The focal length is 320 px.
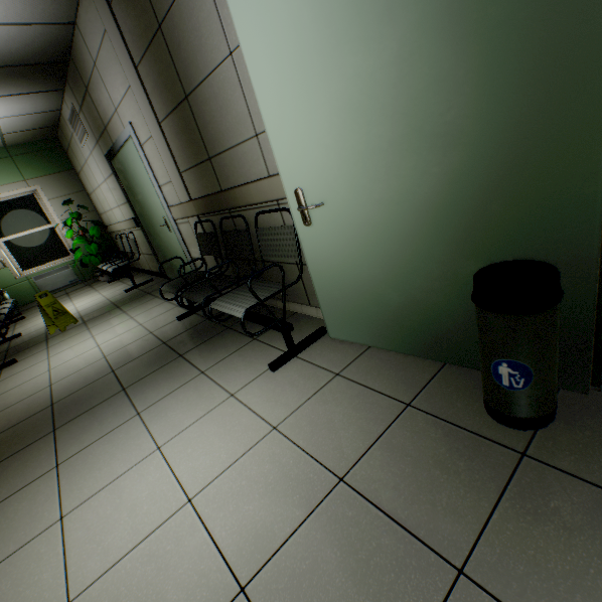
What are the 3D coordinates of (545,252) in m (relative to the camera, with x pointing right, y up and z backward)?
(0.90, 0.18, -1.18)

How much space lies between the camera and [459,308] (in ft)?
4.99

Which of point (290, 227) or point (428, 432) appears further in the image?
point (290, 227)

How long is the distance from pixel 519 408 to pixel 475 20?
1.36 metres

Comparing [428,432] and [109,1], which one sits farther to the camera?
[109,1]

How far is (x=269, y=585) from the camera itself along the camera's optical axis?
1069 millimetres

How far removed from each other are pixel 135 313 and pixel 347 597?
4435 millimetres

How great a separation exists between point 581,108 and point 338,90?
896mm

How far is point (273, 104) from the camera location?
171cm

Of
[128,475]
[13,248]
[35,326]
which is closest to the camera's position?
[128,475]

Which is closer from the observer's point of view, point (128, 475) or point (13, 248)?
point (128, 475)

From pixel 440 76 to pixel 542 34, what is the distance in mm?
298

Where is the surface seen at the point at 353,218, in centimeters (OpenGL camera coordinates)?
(28, 43, -170)

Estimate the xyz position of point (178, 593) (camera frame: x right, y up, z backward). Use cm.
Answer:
(-43, -103, -113)

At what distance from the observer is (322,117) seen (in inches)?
60.8

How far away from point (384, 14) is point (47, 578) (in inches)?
101

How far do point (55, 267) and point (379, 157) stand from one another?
895 centimetres

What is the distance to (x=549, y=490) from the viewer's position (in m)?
1.07

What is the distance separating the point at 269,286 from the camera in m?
2.40

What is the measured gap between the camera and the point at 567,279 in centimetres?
117

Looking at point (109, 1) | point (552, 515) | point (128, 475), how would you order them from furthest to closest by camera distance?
point (109, 1) > point (128, 475) > point (552, 515)

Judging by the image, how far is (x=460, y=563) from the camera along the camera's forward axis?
0.97 metres

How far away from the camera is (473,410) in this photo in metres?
1.45
